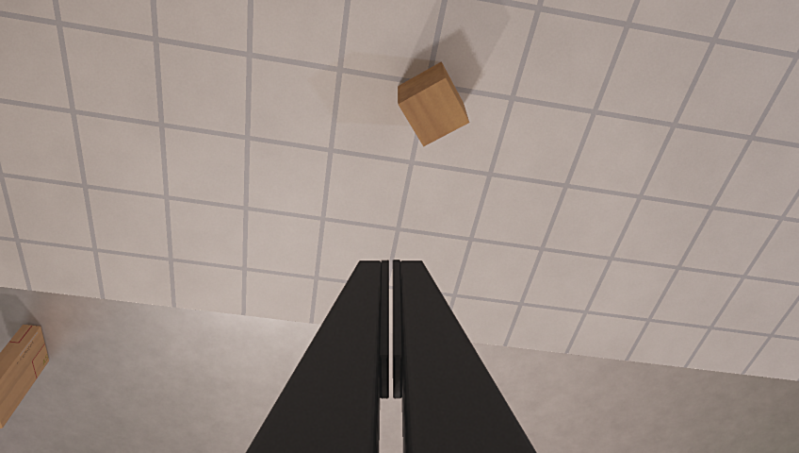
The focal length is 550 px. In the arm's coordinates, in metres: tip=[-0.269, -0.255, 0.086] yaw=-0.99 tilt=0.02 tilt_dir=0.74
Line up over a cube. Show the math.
Cube: at (432, 104)
Spot straight below the gripper: (391, 79)
Offset right in the picture ≈ 0.018 m
Offset up in the picture ≈ -0.003 m
Picture right, in the arm's axes = (cos(yaw), sin(yaw)) = (cos(-0.99), sin(-0.99)) = (0.549, -0.836)
Picture up, in the arm's axes = (-sin(yaw), cos(yaw)) = (0.836, 0.549)
Move = offset right * picture right + offset up * picture up = 0.018 * (0.549, -0.836) + (-0.003) * (0.836, 0.549) = (0.007, -0.017) m
Goal = tip + move = (-0.269, -0.255) + (0.007, -0.017) = (-0.262, -0.272) m
Distance to move = sqrt(0.007^2 + (-0.017)^2) = 0.018 m
Lined up to begin with (within 0.02 m)? 0.018 < 0.02, so yes
